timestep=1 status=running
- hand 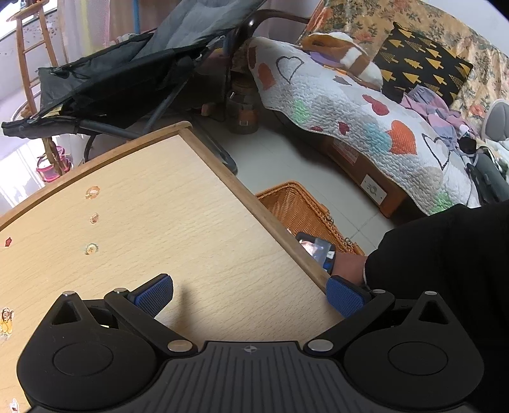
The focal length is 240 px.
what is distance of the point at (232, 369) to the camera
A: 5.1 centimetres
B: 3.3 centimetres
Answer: A: 5.1 centimetres
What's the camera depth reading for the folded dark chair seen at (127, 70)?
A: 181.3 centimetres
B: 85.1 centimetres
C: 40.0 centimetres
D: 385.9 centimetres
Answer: C: 40.0 centimetres
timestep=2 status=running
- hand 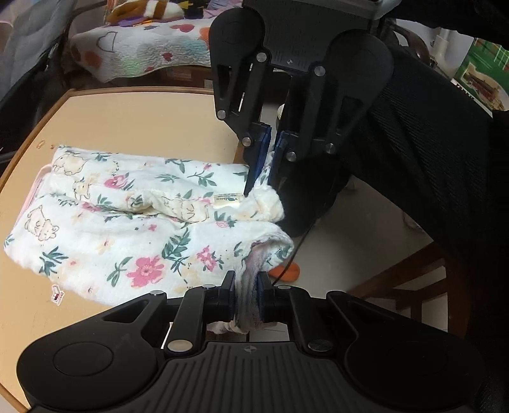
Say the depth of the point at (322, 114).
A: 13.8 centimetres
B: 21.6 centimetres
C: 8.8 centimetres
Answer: A: 13.8 centimetres
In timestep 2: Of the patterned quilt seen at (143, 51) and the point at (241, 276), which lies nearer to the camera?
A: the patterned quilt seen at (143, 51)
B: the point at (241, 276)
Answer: B: the point at (241, 276)
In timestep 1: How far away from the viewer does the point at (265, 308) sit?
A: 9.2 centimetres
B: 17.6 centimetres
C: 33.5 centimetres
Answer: B: 17.6 centimetres
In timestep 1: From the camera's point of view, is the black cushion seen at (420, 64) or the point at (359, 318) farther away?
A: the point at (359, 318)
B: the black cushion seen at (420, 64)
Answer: B: the black cushion seen at (420, 64)
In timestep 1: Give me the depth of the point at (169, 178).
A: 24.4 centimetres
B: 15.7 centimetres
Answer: A: 24.4 centimetres
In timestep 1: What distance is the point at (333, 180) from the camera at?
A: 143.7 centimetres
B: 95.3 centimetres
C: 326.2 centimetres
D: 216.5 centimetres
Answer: B: 95.3 centimetres
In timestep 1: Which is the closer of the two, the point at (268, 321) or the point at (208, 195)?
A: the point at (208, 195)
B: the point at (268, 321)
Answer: B: the point at (268, 321)
